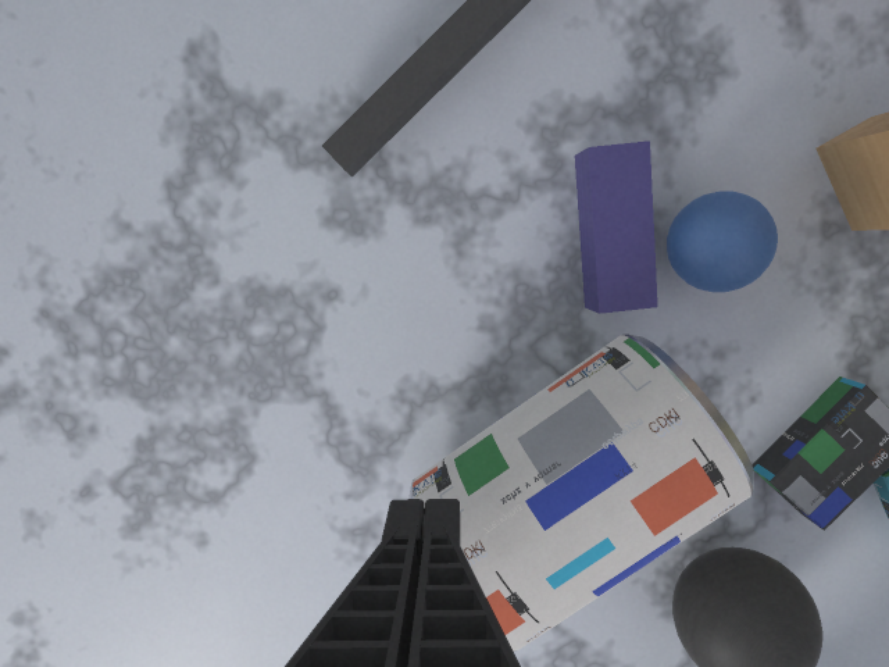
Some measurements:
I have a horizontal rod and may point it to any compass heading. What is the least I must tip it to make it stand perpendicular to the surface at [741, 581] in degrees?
24
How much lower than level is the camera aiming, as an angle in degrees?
81
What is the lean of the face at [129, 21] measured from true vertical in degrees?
90
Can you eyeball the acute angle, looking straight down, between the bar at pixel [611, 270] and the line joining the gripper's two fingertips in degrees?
85
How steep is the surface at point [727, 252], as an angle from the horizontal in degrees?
22
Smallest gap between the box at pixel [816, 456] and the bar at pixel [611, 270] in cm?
9.2
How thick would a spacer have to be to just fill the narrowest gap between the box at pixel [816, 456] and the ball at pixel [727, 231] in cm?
7.1
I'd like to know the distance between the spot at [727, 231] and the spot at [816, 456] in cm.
11.3
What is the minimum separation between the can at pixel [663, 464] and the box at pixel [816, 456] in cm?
3.3
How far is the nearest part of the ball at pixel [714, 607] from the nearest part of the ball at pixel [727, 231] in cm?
11.1
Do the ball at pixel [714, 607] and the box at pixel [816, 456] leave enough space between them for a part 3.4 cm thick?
No.
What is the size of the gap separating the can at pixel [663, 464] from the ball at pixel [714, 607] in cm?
3.3
